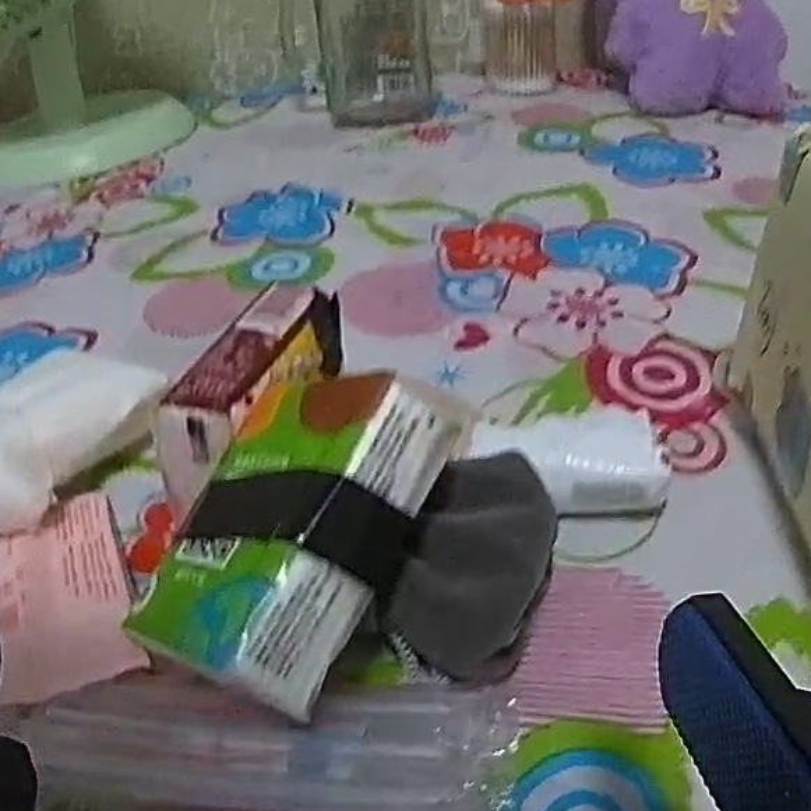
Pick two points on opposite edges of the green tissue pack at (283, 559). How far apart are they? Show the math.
Physical span: about 7.2 cm
Edge pixels: (214, 680), (390, 374)
Span in pixels = sqrt((390 - 214)^2 + (680 - 374)^2) = 353 px
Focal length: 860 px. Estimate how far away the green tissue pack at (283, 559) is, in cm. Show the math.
Distance from the camera = focal length * physical span / span in pixels = 860 * 7.2 / 353 = 17.5 cm
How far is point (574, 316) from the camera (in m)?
0.33
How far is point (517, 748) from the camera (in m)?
0.17
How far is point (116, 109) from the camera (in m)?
0.63
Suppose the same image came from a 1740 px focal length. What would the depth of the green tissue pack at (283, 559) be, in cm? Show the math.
Distance from the camera = focal length * physical span / span in pixels = 1740 * 7.2 / 353 = 35.5 cm
